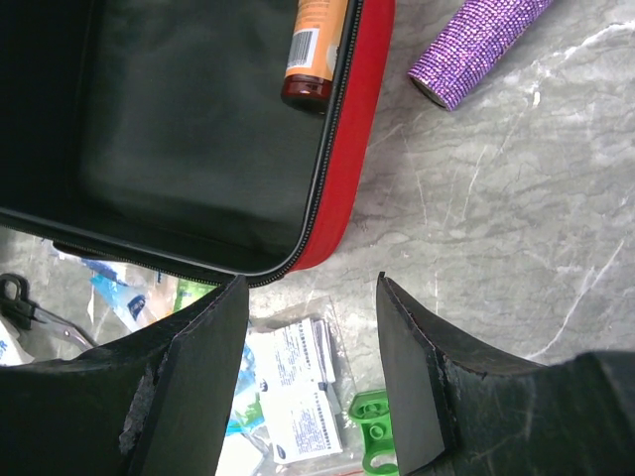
The jaws are nearer to one of the purple roll located at [486, 27] and the bottle located at [308, 86], namely the bottle.
